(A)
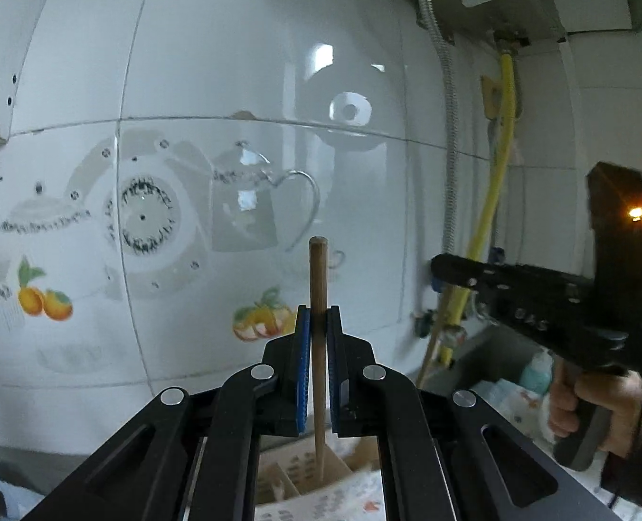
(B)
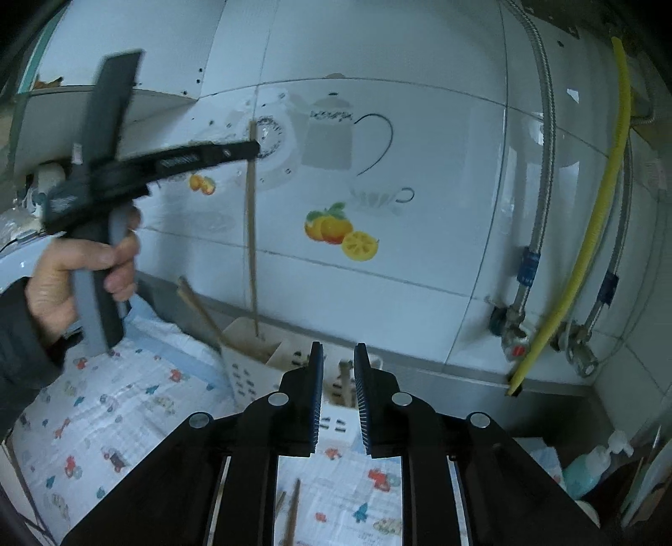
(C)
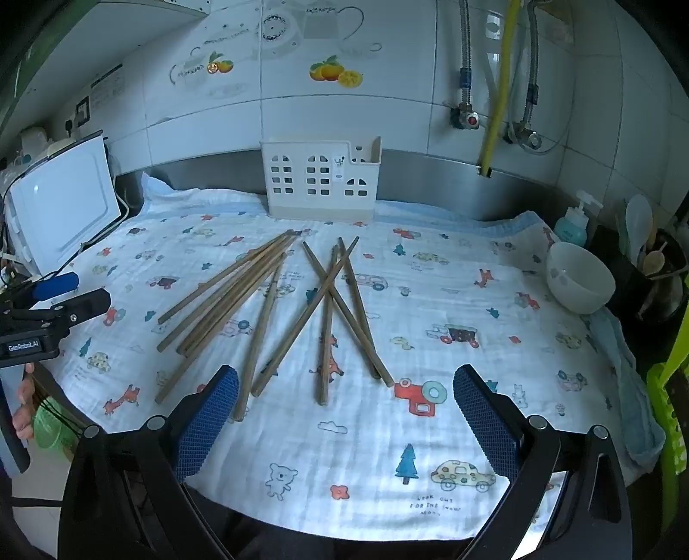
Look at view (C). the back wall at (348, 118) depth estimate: 42.4 cm.
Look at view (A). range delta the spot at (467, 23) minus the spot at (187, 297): 7.6 cm.
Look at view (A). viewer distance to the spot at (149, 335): 23.8 cm.
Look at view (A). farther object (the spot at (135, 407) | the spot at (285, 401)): The spot at (135, 407).
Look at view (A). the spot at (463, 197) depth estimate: 43.1 cm.
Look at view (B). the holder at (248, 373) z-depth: 28.8 cm.
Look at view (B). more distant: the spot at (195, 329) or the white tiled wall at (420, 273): The spot at (195, 329).
